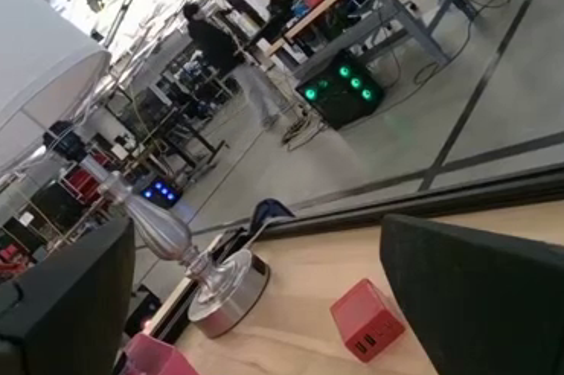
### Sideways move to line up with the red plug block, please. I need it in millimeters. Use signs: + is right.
+108

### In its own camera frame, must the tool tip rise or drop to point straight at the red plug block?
down

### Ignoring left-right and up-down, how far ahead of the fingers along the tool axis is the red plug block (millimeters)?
223

